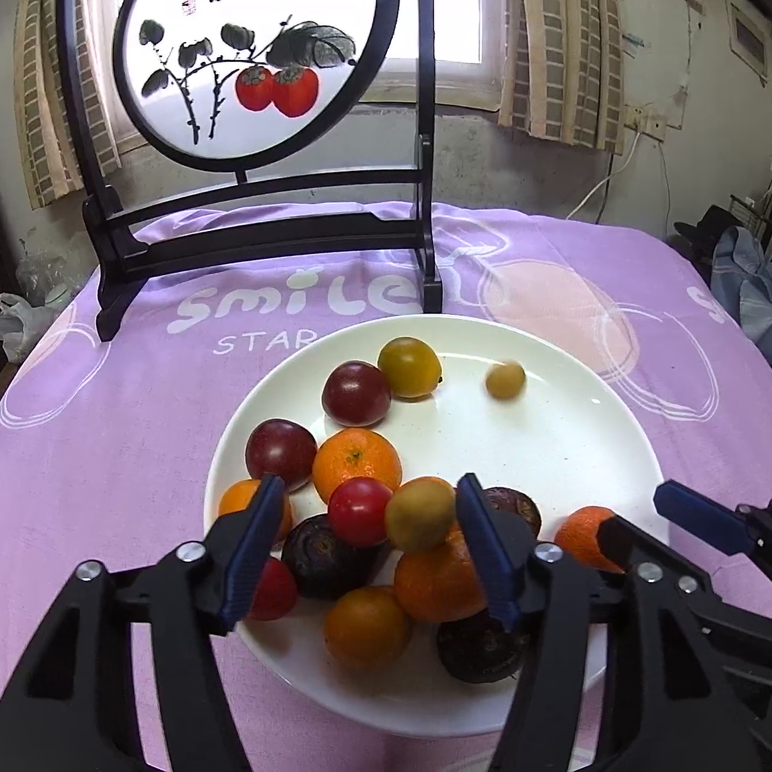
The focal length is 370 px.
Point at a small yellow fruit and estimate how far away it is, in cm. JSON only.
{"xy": [504, 382], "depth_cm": 22.7}
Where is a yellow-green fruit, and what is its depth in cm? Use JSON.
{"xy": [420, 513], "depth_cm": 11.1}
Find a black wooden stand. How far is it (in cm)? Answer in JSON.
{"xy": [268, 237], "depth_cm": 33.3}
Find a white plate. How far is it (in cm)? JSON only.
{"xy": [581, 451], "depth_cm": 20.5}
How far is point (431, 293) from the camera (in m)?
0.307
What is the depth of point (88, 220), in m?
0.263
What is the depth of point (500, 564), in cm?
7.4
